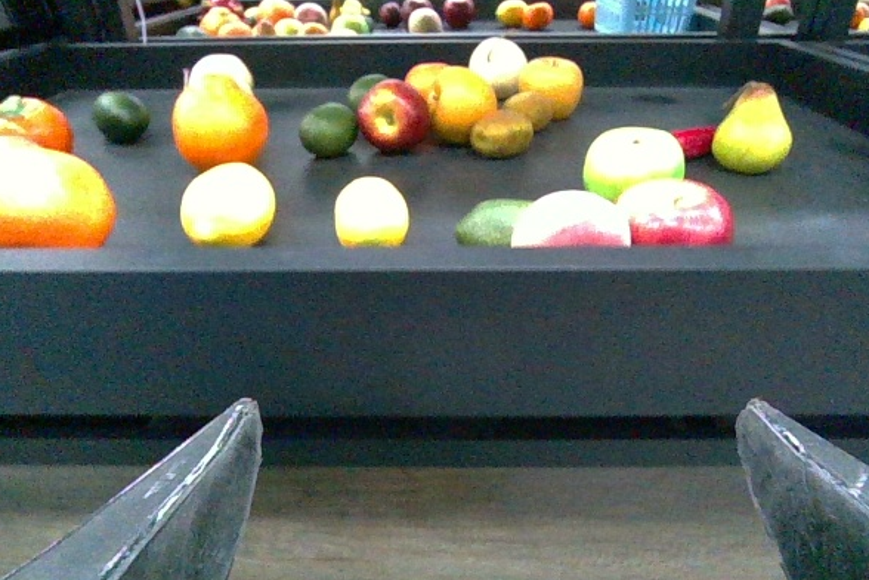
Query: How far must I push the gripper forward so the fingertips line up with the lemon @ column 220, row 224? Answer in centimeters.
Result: 33.5 cm or so.
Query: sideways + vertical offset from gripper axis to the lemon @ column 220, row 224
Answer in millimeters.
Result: Shift 180 mm to the left and 110 mm down.
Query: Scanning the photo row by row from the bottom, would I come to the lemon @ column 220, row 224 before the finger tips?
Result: No.
